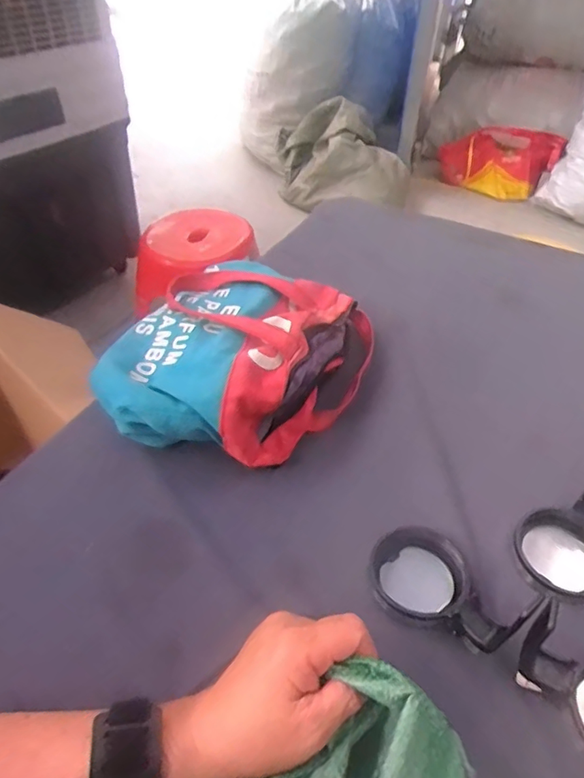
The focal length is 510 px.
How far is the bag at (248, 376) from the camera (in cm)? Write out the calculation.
Edges: (96, 362), (369, 362)
Actual size ≈ 27.3 cm
Size in the image = 369 - 96 = 273 px
Distance = focal length × actual size / size in the image = 510 × 27.3 / 273 = 51.0 cm
